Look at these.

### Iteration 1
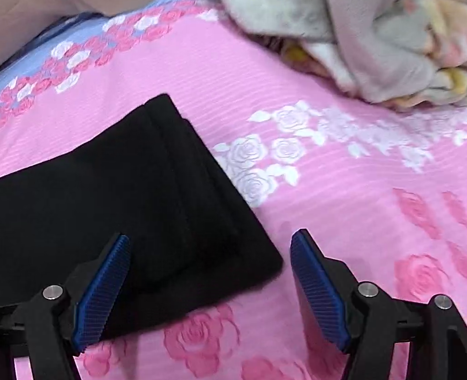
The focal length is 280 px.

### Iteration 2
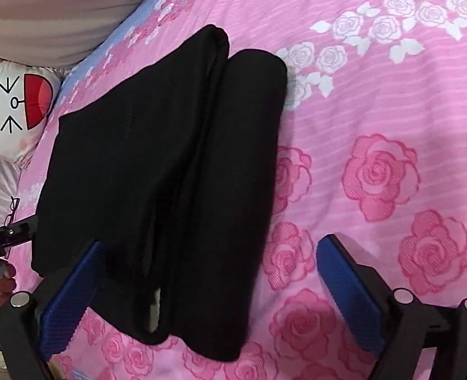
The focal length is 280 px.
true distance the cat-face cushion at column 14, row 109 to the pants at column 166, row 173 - 904mm
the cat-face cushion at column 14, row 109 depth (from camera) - 692mm
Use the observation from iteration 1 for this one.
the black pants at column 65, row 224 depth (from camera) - 137mm
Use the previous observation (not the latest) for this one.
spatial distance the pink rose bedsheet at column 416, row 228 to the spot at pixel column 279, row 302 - 78mm
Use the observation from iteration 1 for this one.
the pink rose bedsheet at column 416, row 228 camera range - 120mm
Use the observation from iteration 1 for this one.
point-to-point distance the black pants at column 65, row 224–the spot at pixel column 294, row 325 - 128mm
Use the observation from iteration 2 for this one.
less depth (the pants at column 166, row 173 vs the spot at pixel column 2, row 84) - the pants at column 166, row 173
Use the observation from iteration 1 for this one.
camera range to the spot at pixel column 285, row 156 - 155mm
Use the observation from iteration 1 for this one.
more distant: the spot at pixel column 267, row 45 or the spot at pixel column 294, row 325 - the spot at pixel column 267, row 45
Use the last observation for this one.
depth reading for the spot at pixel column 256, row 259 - 132mm
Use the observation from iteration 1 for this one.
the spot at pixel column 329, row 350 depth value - 97mm
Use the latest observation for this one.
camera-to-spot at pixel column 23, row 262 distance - 393mm
